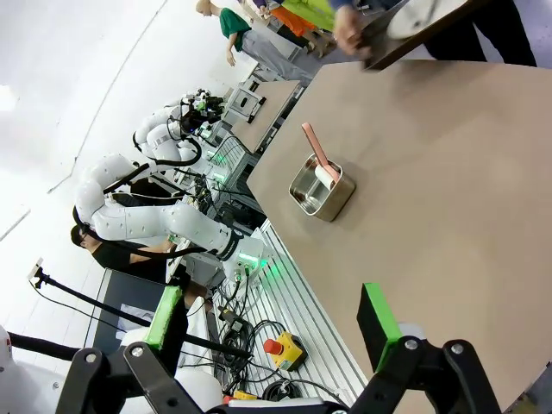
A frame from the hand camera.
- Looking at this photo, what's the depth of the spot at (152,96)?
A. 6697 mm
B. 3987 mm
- B
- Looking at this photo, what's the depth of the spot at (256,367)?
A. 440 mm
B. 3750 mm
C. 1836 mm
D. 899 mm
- D
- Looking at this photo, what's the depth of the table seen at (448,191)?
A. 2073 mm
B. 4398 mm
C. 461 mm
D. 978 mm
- C
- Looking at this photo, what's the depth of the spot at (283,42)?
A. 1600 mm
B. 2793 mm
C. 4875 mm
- C
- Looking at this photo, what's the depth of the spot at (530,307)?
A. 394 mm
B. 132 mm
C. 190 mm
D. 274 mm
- D
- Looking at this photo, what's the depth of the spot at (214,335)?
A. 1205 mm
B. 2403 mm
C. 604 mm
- A
